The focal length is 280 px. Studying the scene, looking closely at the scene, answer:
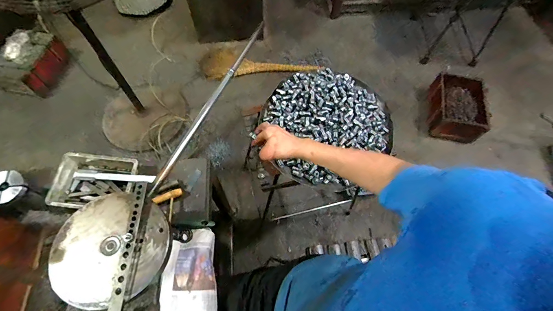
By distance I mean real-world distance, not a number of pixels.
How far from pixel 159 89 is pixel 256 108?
112.4 cm

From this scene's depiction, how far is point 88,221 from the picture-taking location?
19.29 inches

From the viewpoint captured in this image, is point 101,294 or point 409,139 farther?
point 409,139

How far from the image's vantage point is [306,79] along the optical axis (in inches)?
33.66

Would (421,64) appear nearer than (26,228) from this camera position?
No

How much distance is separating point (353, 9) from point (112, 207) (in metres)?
2.053

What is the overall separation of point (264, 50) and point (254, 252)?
130.2 cm

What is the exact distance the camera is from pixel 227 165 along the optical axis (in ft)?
4.858

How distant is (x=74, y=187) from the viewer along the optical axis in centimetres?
64.3

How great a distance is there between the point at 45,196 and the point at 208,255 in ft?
1.274

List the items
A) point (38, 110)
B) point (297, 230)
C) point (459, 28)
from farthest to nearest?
point (459, 28), point (38, 110), point (297, 230)

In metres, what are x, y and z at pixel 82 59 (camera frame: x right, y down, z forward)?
(-1.251, -0.622, 1.780)

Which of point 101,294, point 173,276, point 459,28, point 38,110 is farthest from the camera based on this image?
point 459,28

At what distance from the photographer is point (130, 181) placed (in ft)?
2.050

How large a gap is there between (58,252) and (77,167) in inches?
10.91

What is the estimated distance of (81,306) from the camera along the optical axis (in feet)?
1.414

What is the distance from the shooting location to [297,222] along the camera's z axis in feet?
4.460

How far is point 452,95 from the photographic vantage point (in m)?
1.544

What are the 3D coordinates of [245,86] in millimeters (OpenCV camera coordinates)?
(-197, -434, 1741)

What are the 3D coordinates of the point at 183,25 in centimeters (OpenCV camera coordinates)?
(-65.3, -91.4, 194.1)

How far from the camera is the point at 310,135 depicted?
75.5cm

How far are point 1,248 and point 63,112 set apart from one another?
52.38 inches

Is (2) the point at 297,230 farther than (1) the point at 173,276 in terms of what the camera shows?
Yes
